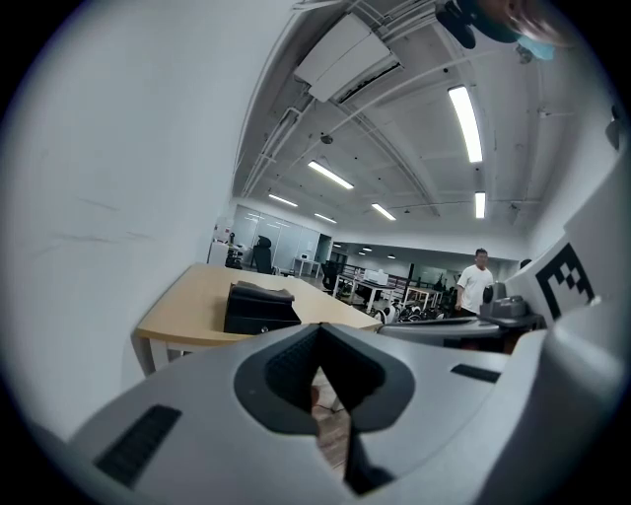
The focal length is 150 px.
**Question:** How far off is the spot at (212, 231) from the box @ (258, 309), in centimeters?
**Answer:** 192.6 centimeters

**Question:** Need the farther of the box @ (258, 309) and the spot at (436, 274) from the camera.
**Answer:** the spot at (436, 274)

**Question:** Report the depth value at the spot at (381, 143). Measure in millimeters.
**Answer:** 2203 millimeters

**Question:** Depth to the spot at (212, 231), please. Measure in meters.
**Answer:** 1.873 meters

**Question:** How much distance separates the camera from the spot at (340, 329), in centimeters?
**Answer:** 9.1 centimeters

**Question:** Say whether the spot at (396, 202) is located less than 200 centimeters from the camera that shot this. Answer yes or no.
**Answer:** no

